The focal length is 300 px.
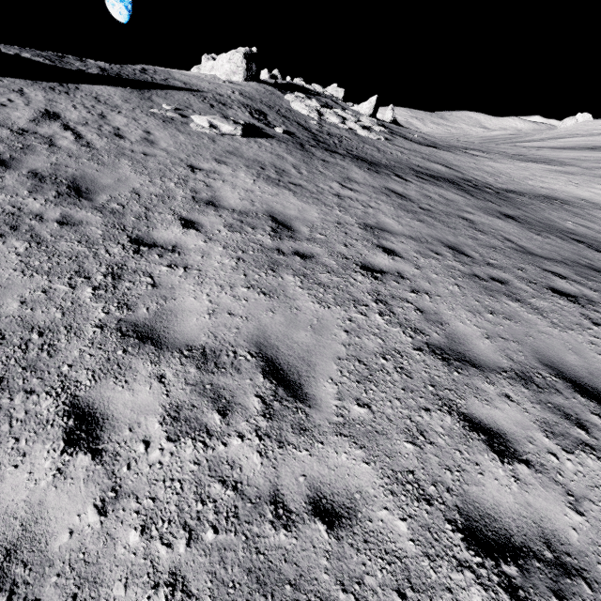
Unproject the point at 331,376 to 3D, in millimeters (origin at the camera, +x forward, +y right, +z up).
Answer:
(3584, 375, -902)

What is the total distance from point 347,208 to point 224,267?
4591 millimetres

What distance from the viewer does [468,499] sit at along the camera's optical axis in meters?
2.73

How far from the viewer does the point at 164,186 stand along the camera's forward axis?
23.4ft

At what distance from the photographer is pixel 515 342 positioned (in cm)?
463

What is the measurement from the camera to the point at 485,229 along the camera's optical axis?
9.02 m

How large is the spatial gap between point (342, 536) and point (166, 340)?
272cm

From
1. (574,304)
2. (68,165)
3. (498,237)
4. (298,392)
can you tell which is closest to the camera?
(298,392)

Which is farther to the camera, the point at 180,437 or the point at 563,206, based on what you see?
the point at 563,206

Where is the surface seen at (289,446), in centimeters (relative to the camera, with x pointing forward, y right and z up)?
(287, -10, -140)

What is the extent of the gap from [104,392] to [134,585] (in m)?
1.66

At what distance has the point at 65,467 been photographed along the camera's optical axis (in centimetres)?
251

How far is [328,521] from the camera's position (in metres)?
2.45

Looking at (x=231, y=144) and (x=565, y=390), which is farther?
(x=231, y=144)

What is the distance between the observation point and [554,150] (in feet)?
99.7

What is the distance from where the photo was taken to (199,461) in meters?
2.67

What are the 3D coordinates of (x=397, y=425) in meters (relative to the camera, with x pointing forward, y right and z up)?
(3.21, 1.04, -1.34)

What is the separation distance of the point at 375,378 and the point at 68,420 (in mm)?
3198

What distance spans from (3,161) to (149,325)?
19.5 ft

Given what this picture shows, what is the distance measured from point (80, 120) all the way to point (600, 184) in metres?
26.8

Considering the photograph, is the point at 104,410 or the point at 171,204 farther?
the point at 171,204

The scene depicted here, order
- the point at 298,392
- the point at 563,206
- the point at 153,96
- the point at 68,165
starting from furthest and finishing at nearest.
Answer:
the point at 563,206 > the point at 153,96 > the point at 68,165 > the point at 298,392

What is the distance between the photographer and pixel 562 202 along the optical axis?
15281mm
